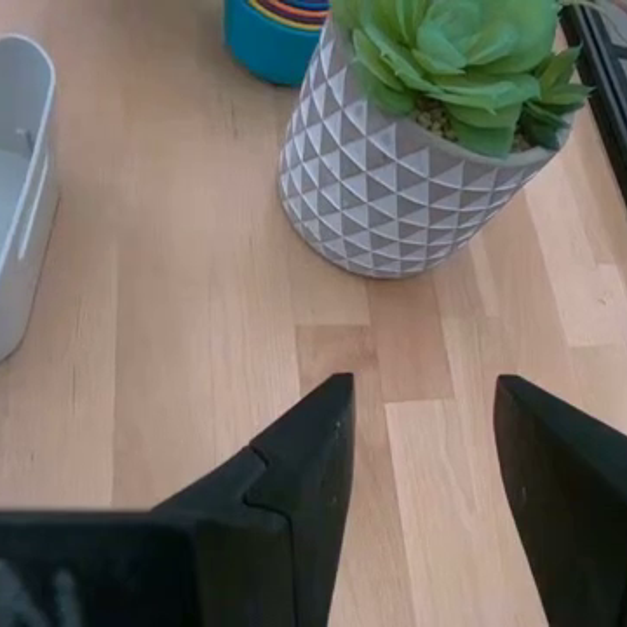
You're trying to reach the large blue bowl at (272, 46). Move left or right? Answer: Left
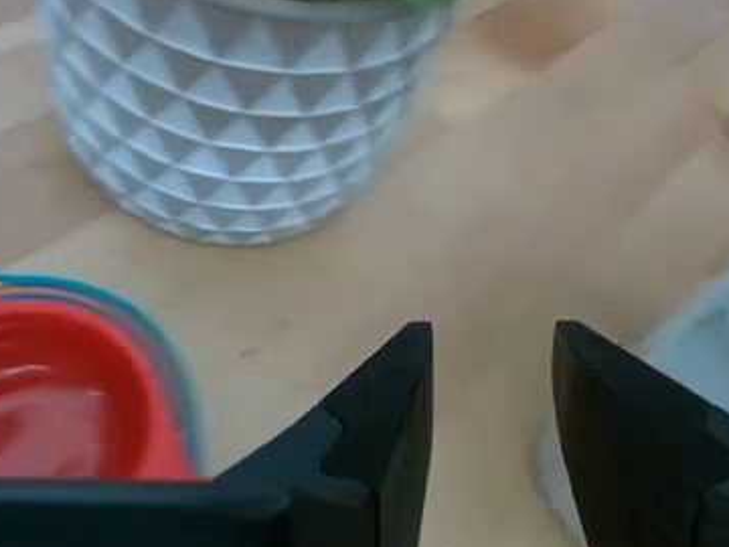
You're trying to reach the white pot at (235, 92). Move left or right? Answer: Left
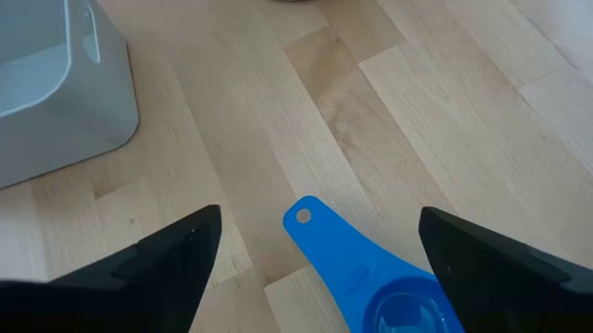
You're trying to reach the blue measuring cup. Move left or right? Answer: Right
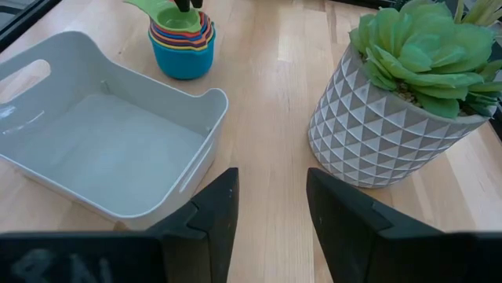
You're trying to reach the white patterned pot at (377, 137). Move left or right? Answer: Right
